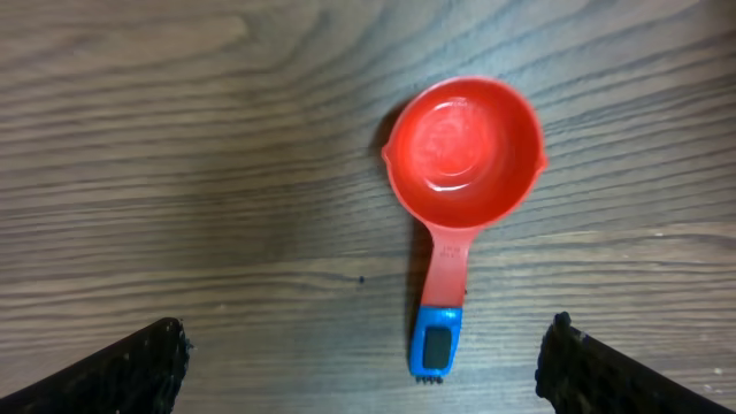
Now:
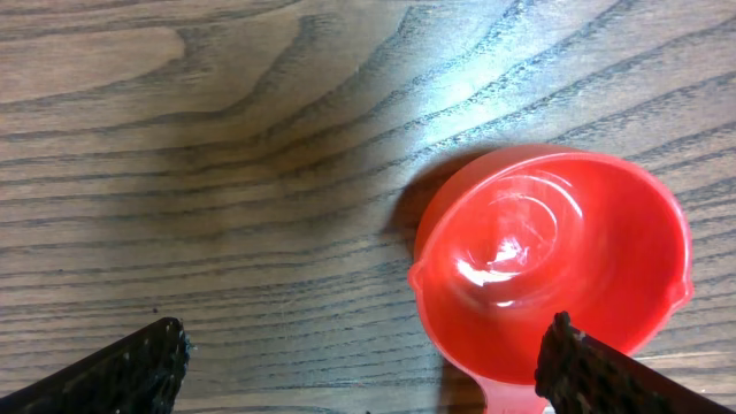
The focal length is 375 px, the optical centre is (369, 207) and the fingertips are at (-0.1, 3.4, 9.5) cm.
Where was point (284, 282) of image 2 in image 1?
[305, 181]
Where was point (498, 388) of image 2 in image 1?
[441, 231]
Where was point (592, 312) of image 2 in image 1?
[495, 185]
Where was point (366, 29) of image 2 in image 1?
[361, 16]
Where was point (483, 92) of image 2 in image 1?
[432, 55]
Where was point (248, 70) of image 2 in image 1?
[287, 43]
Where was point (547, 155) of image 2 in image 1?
[453, 80]
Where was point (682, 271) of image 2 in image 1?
[540, 148]
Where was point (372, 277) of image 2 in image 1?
[364, 177]
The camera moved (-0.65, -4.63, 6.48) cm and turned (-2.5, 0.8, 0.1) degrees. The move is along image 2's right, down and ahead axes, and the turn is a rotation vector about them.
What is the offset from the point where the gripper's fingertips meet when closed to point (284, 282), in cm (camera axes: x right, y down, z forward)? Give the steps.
In image 1: (305, 181)
Lens distortion: small
Without the rotation = (305, 181) rotated by (2.5, -0.8, -0.1) degrees = (299, 165)
Shift in y = 165 − 282 = -117 px
Pixels from centre = 165 − 207 = -42 px
Depth = (focal length × move down − pixels from centre × move ahead) / shift = (375 × (-4.63) − (-42) × 6.48) / (-117) = (-1736.25 − (-272.16)) / (-117) = -1464.09 / (-117) = 12.5 cm
Right of the camera = (x − centre x) × depth / focal length = (284 − 369) × 12.5 / 375 = -2.8 cm
Down from the camera = (y − centre y) × depth / focal length = (282 − 207) × 12.5 / 375 = 2.5 cm
Offset = (right, down, depth) − fingertips = (-2.8, 2.5, 12.5) − (-0.1, 3.4, 9.5) = (-2.7, -0.9, 3.0) cm
Is that point where the fingertips would close? no
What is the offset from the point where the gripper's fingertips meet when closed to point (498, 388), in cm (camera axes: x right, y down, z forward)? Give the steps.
In image 1: (441, 231)
Lens distortion: small
Without the rotation = (441, 231) rotated by (2.5, -0.8, -0.1) degrees = (435, 214)
Shift in y = 214 − 388 = -174 px
Pixels from centre = 214 − 207 = 7 px
Depth = (focal length × move down − pixels from centre × move ahead) / shift = (375 × (-4.63) − 7 × 6.48) / (-174) = (-1736.25 − 45.36) / (-174) = -1781.61 / (-174) = 10.2 cm
Right of the camera = (x − centre x) × depth / focal length = (498 − 369) × 10.2 / 375 = 3.5 cm
Down from the camera = (y − centre y) × depth / focal length = (388 − 207) × 10.2 / 375 = 4.9 cm
Offset = (right, down, depth) − fingertips = (3.5, 4.9, 10.2) − (-0.1, 3.4, 9.5) = (3.6, 1.5, 0.7) cm
Is that point where the fingertips would close? maybe
